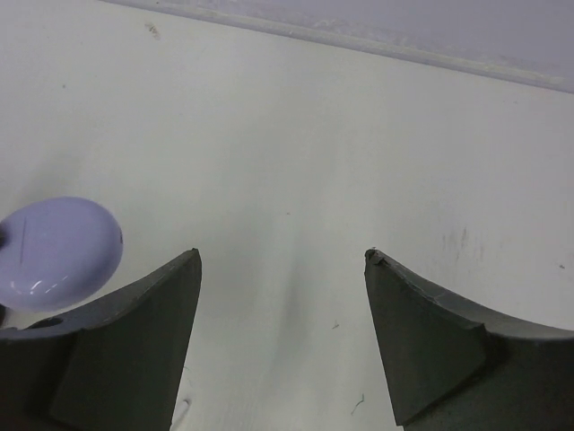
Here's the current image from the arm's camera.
**Question:** L/R offset to the lilac earbud from the tips? Reply in plain English.
**Answer:** 8.5 centimetres to the left.

